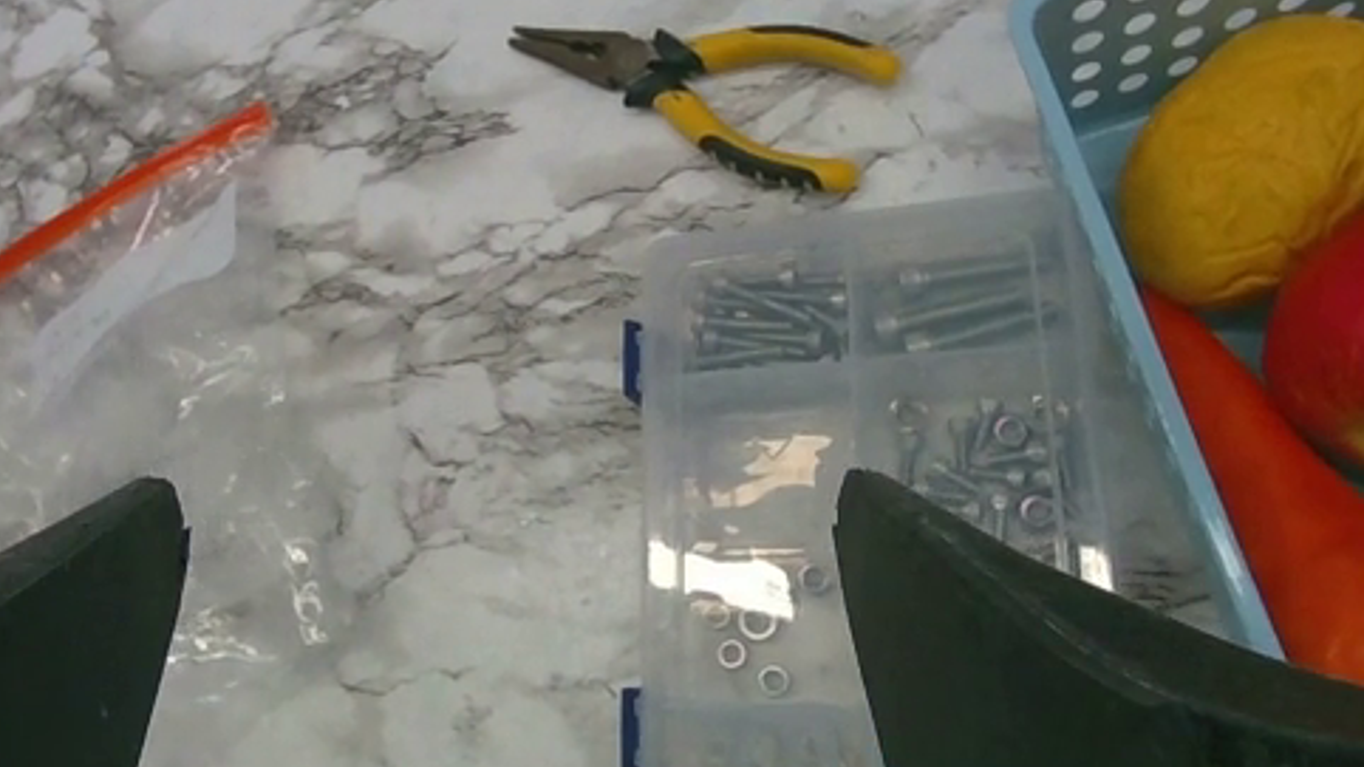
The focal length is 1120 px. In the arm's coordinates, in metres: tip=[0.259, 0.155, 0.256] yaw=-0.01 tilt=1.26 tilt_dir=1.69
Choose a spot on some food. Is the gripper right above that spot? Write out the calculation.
Food: pixel (1283, 137)
Spot straight below the gripper: (815, 657)
Offset right in the image ≈ 0.147 m
Offset up in the image ≈ 0.124 m
Image right, in the arm's axes = (cos(yaw), sin(yaw)) = (cos(-0.01), sin(-0.01)) = (1.000, -0.010)
Image up, in the arm's axes = (-sin(yaw), cos(yaw)) = (0.010, 1.000)
Move = offset right * image right + offset up * image up = 0.147 * (1.000, -0.010) + 0.124 * (0.010, 1.000) = (0.148, 0.123) m
Goal = tip + move = (0.259, 0.155) + (0.148, 0.123) = (0.407, 0.278) m
Length of the move = sqrt(0.148^2 + 0.123^2) = 0.192 m
Lined up (within 0.02 m)? 0.192 >= 0.02, so no
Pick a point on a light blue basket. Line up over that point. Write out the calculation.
Light blue basket: pixel (1119, 18)
Spot straight below the gripper: (815, 657)
Offset right in the image ≈ 0.113 m
Offset up in the image ≈ 0.167 m
Image right, in the arm's axes = (cos(yaw), sin(yaw)) = (cos(-0.01), sin(-0.01)) = (1.000, -0.010)
Image up, in the arm's axes = (-sin(yaw), cos(yaw)) = (0.010, 1.000)
Move = offset right * image right + offset up * image up = 0.113 * (1.000, -0.010) + 0.167 * (0.010, 1.000) = (0.115, 0.166) m
Goal = tip + move = (0.259, 0.155) + (0.115, 0.166) = (0.374, 0.321) m
Length of the move = sqrt(0.115^2 + 0.166^2) = 0.202 m
Lined up before the move (within 0.02 m)? 0.202 >= 0.02, so no
